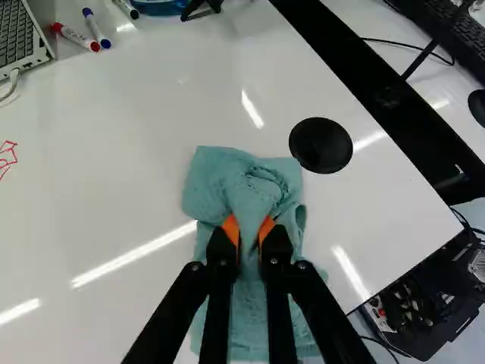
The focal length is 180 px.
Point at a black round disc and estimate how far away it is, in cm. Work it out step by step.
Location: (320, 144)
Opposite edges: (298, 122), (343, 167)
Size in the image = sqrt((343 - 298)^2 + (167 - 122)^2) = 64 px
Real size ≈ 9.0 cm
Distance from the camera = focal length * real size / size in the image = 180 * 9.0 / 64 = 25.3 cm
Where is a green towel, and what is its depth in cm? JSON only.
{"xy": [229, 181], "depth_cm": 18.9}
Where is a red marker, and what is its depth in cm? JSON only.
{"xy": [59, 28], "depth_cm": 31.1}
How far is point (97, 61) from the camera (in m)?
0.30
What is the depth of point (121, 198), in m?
0.23
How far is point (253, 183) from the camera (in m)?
0.19
